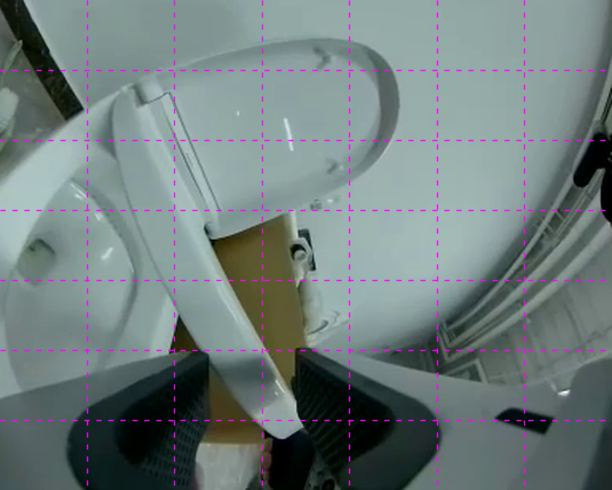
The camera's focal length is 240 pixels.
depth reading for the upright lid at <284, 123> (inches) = 19.0
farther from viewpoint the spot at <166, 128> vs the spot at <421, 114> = spot at <421, 114>
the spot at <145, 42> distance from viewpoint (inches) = 16.8
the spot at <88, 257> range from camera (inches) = 14.3
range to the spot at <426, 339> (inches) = 145.2
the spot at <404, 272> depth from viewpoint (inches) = 64.8
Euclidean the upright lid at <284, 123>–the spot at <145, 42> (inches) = 18.4
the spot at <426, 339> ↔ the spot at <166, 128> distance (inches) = 170.8
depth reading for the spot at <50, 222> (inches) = 11.9
